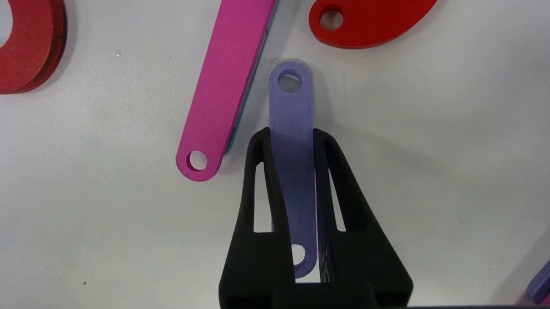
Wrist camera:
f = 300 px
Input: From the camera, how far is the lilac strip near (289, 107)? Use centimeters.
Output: 11.6 centimeters
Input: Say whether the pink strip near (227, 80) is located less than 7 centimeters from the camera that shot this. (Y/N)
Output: N
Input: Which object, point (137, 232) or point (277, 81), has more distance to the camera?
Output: Point (137, 232)
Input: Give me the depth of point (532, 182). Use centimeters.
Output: 12.8 centimeters
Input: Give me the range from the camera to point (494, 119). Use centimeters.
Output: 12.5 centimeters
